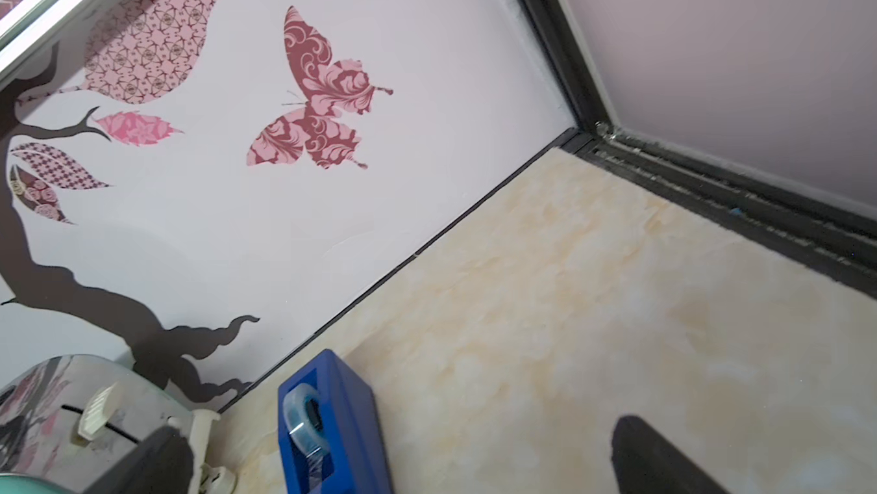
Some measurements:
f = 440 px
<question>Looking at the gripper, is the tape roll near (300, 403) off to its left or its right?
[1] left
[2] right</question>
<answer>1</answer>
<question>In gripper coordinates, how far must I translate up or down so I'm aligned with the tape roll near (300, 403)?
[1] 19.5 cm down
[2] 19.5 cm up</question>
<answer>1</answer>
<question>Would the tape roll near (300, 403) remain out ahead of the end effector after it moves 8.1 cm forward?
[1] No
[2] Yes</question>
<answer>2</answer>
